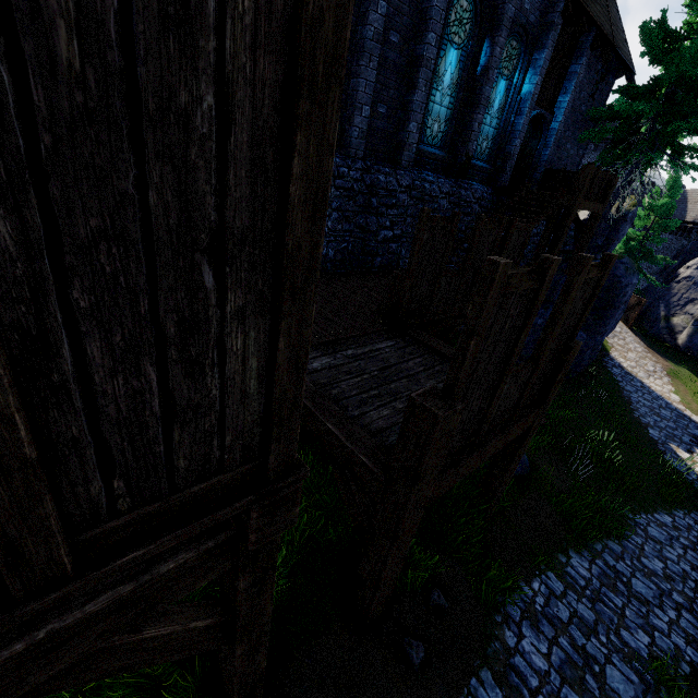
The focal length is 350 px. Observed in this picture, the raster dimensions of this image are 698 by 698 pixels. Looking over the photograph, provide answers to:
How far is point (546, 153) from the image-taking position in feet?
49.6

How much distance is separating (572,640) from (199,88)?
8.07 metres

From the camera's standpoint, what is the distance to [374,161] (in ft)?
32.0

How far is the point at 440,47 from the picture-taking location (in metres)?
9.55

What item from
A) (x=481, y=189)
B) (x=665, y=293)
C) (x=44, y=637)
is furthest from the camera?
(x=665, y=293)

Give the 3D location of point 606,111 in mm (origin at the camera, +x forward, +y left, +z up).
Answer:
(15258, -11276, 10371)

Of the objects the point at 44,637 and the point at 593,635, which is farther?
the point at 593,635

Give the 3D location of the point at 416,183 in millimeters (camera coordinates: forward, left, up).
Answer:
(10711, -2059, 5071)

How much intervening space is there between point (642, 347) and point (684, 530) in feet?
55.2

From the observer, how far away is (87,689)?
2.90 metres

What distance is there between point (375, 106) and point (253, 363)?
10.2 m

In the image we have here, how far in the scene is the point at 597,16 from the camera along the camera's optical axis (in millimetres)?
13094

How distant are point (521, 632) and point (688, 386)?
71.7 feet

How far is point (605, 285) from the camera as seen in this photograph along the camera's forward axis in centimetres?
1512

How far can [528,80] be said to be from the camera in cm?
1255

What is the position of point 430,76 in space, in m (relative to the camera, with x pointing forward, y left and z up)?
(9.40, -2.19, 7.33)

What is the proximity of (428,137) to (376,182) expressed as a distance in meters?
2.96

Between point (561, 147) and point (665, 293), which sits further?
point (665, 293)

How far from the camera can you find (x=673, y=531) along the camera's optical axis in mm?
9531

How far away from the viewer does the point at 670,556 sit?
847 cm

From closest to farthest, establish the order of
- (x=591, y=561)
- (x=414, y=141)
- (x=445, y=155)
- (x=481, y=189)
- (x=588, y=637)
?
(x=588, y=637), (x=591, y=561), (x=414, y=141), (x=445, y=155), (x=481, y=189)

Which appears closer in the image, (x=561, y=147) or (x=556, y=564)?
(x=556, y=564)

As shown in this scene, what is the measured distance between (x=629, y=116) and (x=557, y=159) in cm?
291
